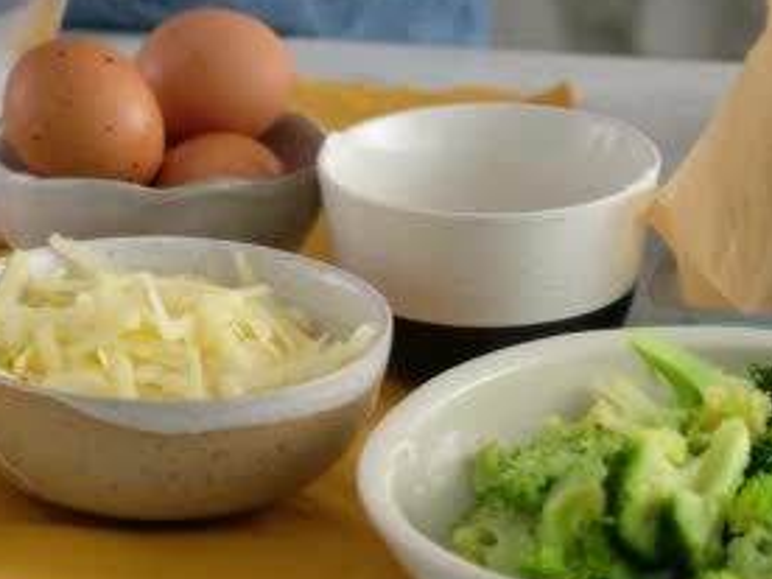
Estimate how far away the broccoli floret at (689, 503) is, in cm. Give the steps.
Edges: (664, 429), (664, 564)
Real size ≈ 3.4 cm
Size in the image = 564 − 429 = 135 px
Focal length ≈ 4300 px
Depth = focal length × real size ÷ size in the image = 4300 × 3.4 ÷ 135 = 108.3 cm
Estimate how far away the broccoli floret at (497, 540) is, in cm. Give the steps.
Edges: (455, 524), (532, 554)
Real size ≈ 2.1 cm
Size in the image = √((532 − 455)² + (554 − 524)²) = 83 px
Depth = focal length × real size ÷ size in the image = 4300 × 2.1 ÷ 83 = 108.8 cm
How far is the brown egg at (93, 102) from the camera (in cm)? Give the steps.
Edges: (0, 116), (163, 116)
Real size ≈ 4.8 cm
Size in the image = 163 − 0 = 163 px
Depth = focal length × real size ÷ size in the image = 4300 × 4.8 ÷ 163 = 126.6 cm
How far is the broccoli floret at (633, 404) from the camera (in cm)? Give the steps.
Edges: (593, 393), (678, 427)
Real size ≈ 2.4 cm
Size in the image = √((678 − 593)² + (427 − 393)²) = 92 px
Depth = focal length × real size ÷ size in the image = 4300 × 2.4 ÷ 92 = 112.2 cm
